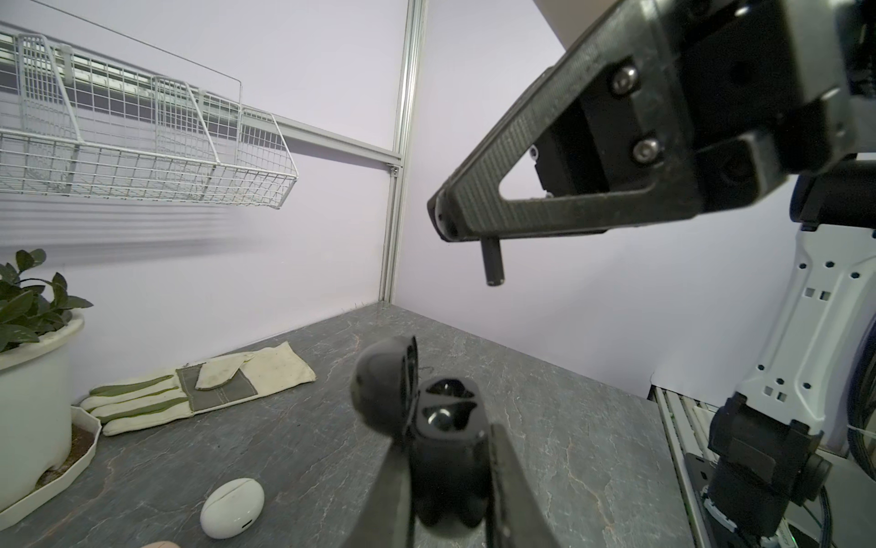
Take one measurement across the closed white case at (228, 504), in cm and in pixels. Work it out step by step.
Physical size ≈ 4.7 cm
Edges: (214, 491), (249, 525)
Size in the image = √((249 − 214)² + (525 − 491)²) = 49 px
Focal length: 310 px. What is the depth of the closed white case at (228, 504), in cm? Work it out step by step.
Distance = focal length × physical size ÷ size in the image = 310 × 4.7 ÷ 49 = 29.7 cm
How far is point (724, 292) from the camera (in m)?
0.60
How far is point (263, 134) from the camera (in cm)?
54.1
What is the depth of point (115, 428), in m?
0.35
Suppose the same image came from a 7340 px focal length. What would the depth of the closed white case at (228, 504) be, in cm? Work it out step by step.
Distance = focal length × physical size ÷ size in the image = 7340 × 4.7 ÷ 49 = 704.0 cm
